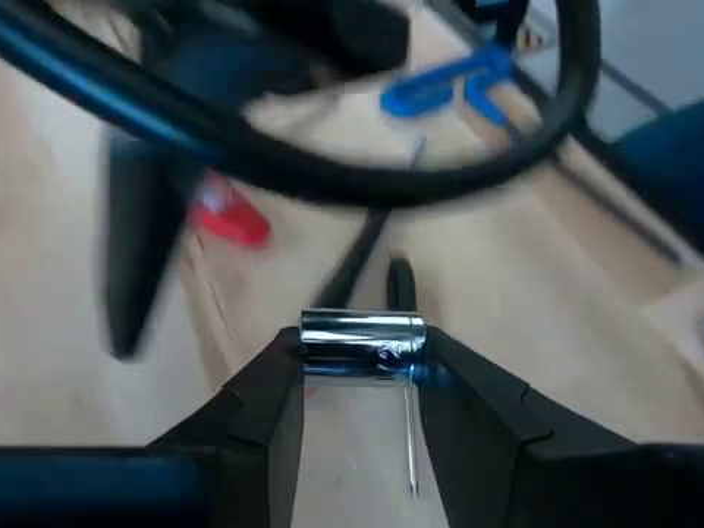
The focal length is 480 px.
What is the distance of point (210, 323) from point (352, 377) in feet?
0.368

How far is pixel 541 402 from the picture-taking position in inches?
2.83

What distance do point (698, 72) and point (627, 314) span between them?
2.131 metres

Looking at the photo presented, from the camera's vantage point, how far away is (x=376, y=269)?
0.718 ft

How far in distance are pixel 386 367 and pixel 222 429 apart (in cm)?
4.4

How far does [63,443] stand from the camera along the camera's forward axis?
0.161 metres

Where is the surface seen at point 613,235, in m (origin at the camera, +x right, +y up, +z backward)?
(0.132, 0.014, -0.247)

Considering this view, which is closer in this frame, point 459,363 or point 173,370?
point 459,363

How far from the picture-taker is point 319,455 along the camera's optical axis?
16.9 cm

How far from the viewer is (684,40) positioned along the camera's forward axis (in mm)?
1970

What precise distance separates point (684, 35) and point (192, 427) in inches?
99.68

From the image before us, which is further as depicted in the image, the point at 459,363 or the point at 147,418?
the point at 147,418

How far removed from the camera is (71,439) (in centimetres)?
16.2

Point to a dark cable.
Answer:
(336,162)

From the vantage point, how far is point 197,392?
0.177 metres

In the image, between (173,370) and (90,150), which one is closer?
(173,370)

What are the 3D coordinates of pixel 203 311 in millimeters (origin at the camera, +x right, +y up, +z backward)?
(-63, -20, -197)

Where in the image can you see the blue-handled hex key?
(423, 94)

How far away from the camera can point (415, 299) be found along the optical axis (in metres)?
0.209
